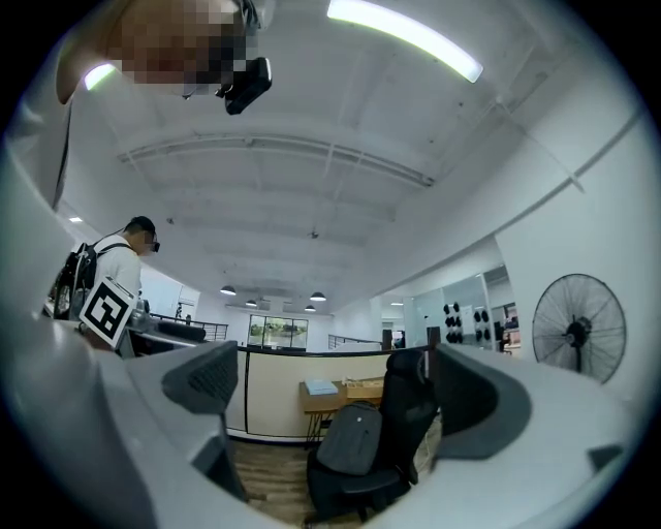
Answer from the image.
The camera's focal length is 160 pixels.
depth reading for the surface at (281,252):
4.8 m.
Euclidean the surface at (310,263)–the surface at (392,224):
3.1 m.
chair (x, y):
(405,394)
